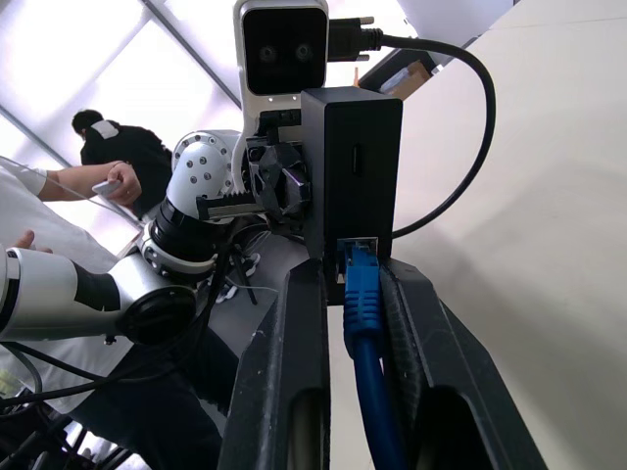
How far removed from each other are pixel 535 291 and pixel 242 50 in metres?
0.213

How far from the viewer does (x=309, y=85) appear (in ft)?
0.615

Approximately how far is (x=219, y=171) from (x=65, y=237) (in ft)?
2.439

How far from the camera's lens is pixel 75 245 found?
86.0 cm

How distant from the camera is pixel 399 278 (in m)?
0.080

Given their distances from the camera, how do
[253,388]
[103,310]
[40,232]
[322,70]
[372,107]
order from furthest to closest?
[40,232] → [103,310] → [322,70] → [372,107] → [253,388]

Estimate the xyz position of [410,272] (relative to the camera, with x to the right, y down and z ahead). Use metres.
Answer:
(0.022, 0.008, 0.085)

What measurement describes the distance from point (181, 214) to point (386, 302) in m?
0.252

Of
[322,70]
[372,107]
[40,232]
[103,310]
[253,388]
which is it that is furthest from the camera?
[40,232]

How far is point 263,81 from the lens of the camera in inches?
7.11

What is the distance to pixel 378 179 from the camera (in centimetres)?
10.0

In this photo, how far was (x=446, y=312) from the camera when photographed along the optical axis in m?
0.076

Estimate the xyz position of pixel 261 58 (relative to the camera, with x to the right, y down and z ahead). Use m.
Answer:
(-0.021, -0.079, 0.173)

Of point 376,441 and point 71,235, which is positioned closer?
point 376,441

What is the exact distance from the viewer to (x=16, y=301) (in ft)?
0.833

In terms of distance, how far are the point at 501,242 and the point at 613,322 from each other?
99 mm

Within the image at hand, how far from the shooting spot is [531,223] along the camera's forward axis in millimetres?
272

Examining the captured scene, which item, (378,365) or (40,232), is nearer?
(378,365)

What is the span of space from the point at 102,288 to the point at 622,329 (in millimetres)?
336

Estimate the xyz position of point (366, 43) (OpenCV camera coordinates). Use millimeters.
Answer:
(29, -95, 190)

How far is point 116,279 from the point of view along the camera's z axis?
32.2cm

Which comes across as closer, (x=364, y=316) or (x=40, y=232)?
(x=364, y=316)

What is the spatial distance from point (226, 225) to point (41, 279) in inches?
5.32
